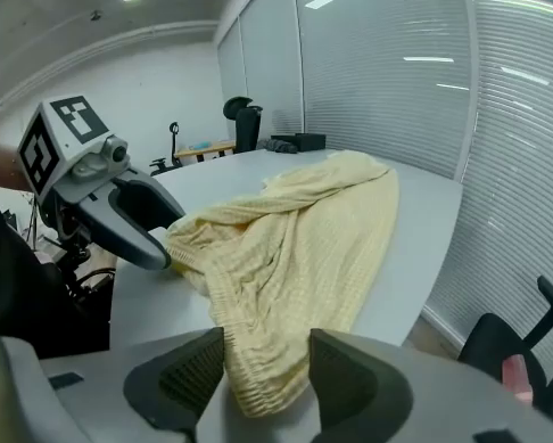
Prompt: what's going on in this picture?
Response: Two grippers, one with black-and-white square markers, are handling a pale yellow cloth item on a white table in an office-like room with blinds and chairs.

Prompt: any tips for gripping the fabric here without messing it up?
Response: pinch the edges gently, don't yank

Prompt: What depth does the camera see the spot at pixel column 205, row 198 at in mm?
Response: 369

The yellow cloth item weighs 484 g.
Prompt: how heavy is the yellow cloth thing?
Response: The yellow cloth item weighs 484 g.

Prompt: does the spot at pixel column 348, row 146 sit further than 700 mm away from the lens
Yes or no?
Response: Yes.

